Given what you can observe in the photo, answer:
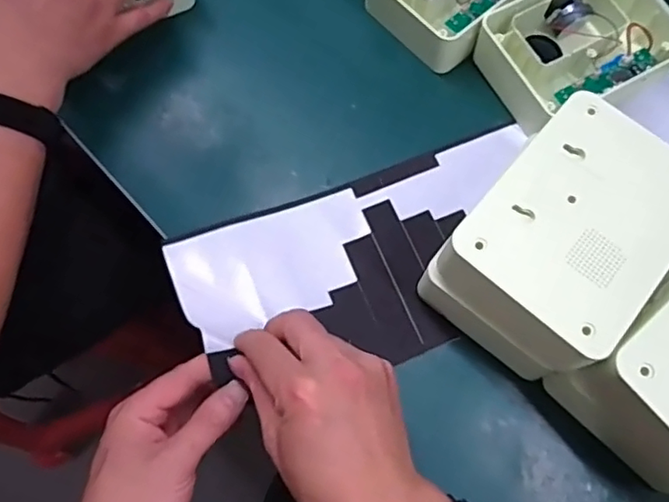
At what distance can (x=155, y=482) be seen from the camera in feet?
1.171

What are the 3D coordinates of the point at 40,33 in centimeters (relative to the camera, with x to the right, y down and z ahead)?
(-20.2, -15.2, 40.4)

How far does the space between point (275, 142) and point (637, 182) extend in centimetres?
27.1

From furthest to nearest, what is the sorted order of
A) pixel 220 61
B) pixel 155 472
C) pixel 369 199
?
pixel 220 61
pixel 369 199
pixel 155 472

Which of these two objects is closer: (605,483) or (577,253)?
(577,253)

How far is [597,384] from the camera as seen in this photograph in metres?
0.331

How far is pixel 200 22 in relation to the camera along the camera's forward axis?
20.32 inches

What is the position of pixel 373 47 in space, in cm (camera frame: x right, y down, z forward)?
(3.5, -18.2, 50.3)

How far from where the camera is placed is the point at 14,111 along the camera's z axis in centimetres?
40.9

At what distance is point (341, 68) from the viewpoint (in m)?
0.498

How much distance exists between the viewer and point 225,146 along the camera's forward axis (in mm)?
474

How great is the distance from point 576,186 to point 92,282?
0.508m

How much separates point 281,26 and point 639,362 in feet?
1.313

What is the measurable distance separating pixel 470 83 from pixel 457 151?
6.8 centimetres

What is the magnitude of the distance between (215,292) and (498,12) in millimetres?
302

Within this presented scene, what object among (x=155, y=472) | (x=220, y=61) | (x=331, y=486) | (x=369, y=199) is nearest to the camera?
(x=331, y=486)

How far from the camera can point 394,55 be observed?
0.497 m

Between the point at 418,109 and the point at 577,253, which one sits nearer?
the point at 577,253

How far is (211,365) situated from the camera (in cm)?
38.4

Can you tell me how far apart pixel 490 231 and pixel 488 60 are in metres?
0.218

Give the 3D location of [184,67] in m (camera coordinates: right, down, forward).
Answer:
(-0.127, -0.159, 0.495)

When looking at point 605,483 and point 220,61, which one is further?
point 220,61

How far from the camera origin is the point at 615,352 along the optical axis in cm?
30.0
